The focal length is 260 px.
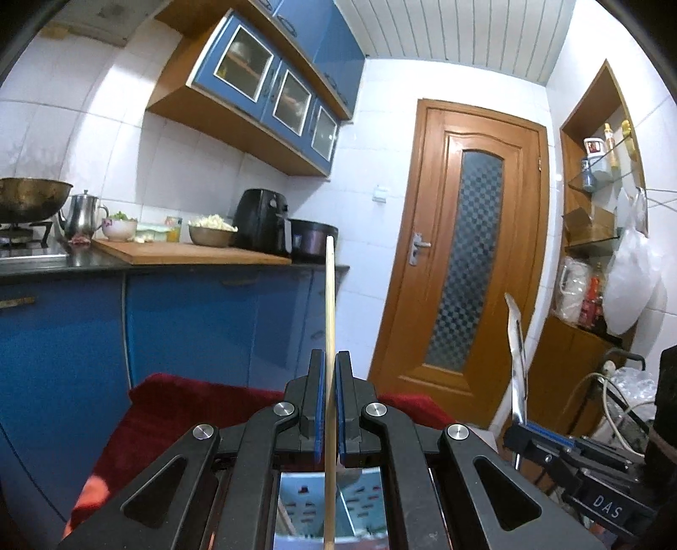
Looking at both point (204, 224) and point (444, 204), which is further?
point (444, 204)

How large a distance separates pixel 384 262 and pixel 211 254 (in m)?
1.037

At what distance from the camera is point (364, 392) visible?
91 mm

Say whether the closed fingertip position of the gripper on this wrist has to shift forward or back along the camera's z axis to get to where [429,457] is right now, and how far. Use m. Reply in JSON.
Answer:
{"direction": "back", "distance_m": 0.066}

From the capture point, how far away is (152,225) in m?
0.773

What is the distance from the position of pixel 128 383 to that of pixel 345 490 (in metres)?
0.533

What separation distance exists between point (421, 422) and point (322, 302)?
0.989 meters

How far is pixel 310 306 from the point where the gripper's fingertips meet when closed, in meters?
1.128

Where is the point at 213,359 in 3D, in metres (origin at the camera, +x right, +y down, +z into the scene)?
(-0.352, 0.206, 0.694)

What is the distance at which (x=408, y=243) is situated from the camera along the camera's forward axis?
139.8 centimetres

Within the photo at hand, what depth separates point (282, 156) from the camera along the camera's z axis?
1.241 m

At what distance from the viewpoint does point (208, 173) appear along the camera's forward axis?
104.9 centimetres

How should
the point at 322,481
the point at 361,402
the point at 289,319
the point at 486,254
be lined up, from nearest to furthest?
the point at 361,402 → the point at 322,481 → the point at 289,319 → the point at 486,254

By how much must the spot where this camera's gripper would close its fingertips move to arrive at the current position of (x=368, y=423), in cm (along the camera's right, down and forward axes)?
(1.2, 0.8, -5.5)

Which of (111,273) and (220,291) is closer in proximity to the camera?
(111,273)

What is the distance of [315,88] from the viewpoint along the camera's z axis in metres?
1.086

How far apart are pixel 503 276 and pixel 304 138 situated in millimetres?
1280

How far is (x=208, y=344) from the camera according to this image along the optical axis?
0.668 metres

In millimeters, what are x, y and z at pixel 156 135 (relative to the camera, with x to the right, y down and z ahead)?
(-699, -615, 726)

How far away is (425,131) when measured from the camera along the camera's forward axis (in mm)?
1295

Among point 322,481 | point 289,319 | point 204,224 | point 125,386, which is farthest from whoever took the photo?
point 289,319

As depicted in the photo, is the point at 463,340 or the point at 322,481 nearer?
the point at 322,481

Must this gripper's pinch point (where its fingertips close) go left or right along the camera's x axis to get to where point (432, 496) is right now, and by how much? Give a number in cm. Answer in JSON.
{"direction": "right", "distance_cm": 2.4}

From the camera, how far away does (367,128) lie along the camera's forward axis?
1.420 meters

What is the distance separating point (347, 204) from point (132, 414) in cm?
147.5

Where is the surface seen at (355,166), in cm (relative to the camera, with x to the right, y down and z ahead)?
(14.0, -75.2, 147.2)

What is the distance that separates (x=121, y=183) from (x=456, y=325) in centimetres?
172.4
